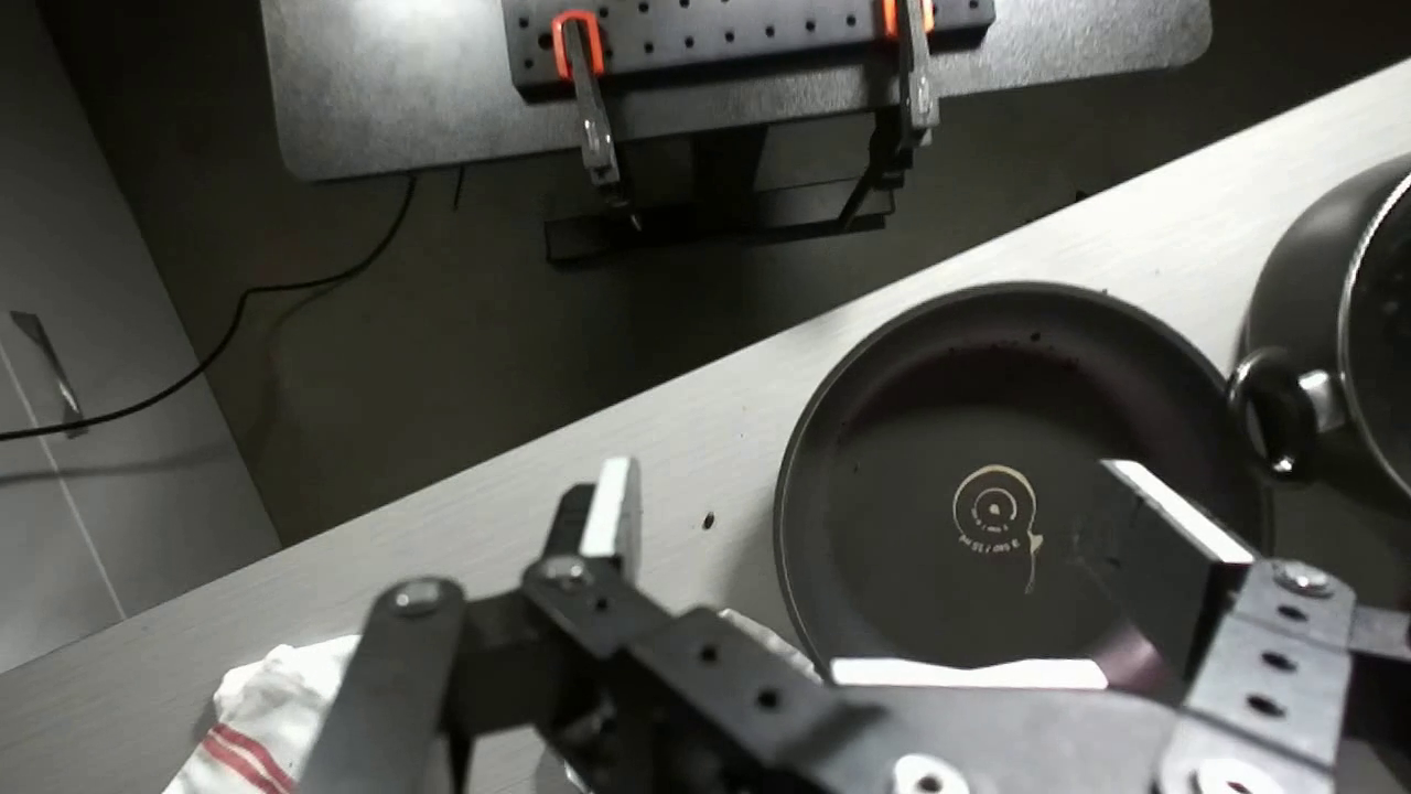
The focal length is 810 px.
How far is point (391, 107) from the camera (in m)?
0.53
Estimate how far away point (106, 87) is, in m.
1.45
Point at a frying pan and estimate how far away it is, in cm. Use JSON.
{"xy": [1026, 378], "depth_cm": 54.7}
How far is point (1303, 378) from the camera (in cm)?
46.5
